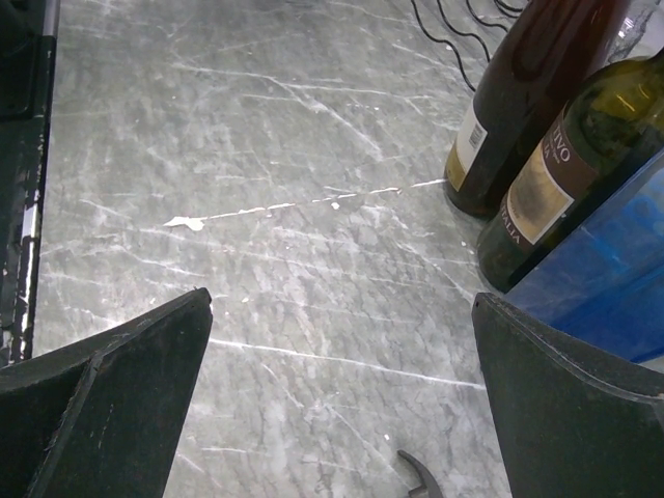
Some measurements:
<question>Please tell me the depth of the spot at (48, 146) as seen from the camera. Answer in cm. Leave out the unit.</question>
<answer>43.9</answer>
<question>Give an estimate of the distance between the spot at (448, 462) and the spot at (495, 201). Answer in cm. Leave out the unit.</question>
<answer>21.7</answer>
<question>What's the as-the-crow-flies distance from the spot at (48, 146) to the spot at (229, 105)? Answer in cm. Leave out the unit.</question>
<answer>17.4</answer>
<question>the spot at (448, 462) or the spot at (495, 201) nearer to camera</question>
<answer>spot at (448, 462)</answer>
